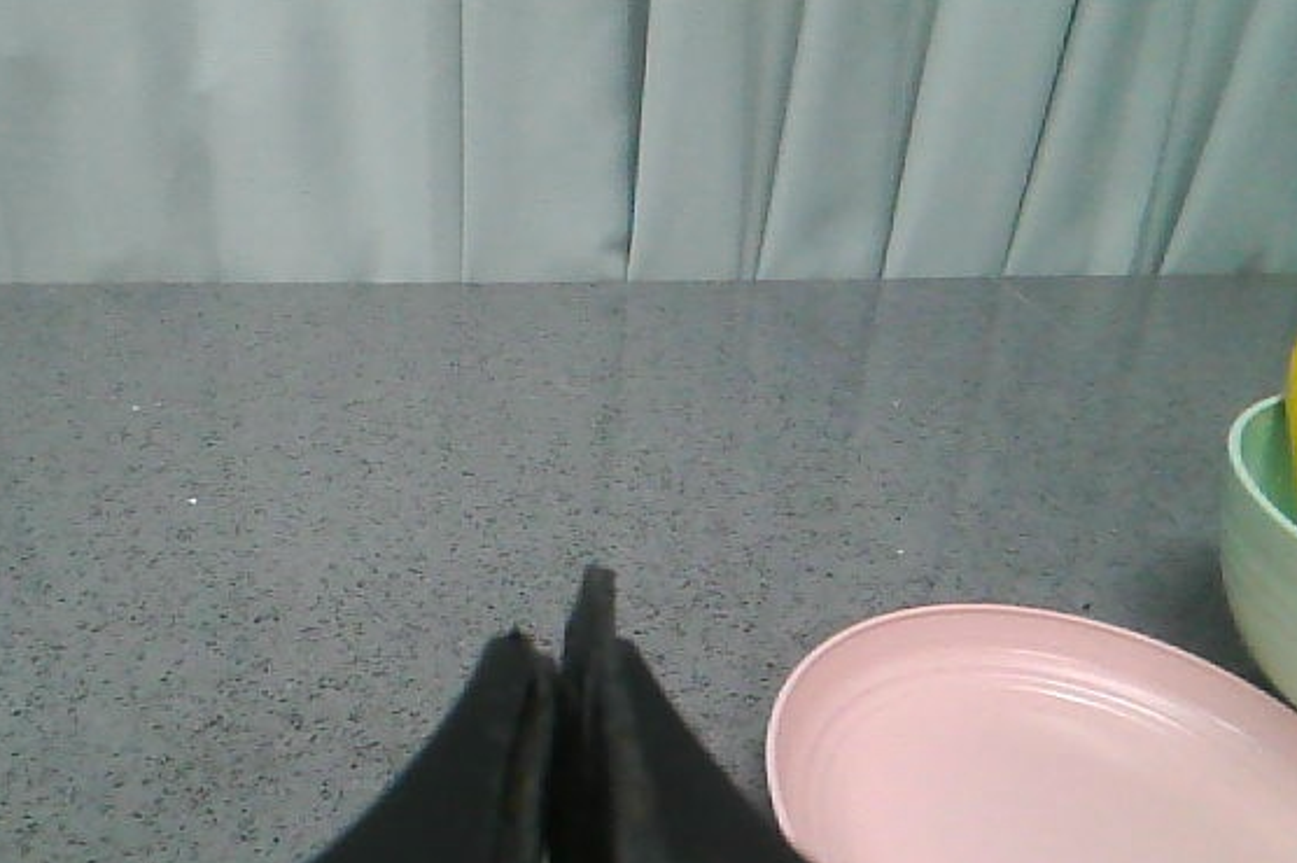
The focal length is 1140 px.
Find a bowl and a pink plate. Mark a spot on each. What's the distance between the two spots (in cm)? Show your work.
Bowl: at (1267, 556), depth ~ 37.7 cm
Pink plate: at (1055, 796), depth ~ 38.1 cm
Gap in the image plane ~ 10.5 cm
Depth gap = 38.1 - 37.7 = 0.4 cm
Distance = sqrt(gap in the image plane**2 + depth gap**2) = sqrt(10.5**2 + 0.4**2) = 10.5 cm
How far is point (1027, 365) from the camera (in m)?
0.708
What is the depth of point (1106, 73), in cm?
78.6
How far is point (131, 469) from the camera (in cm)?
54.2
